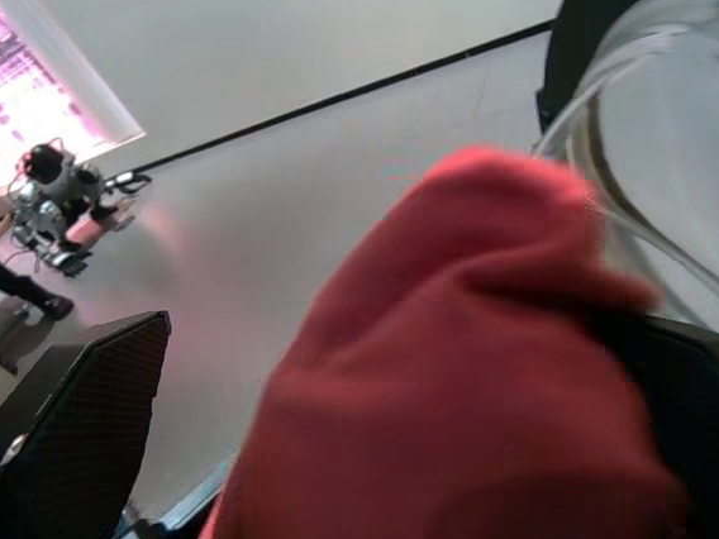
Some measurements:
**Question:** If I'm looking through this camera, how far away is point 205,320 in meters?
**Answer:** 1.392 m

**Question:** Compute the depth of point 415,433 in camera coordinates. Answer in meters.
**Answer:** 0.090 m

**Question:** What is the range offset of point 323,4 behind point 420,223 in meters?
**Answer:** 1.718 m

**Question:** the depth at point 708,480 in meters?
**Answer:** 0.079 m

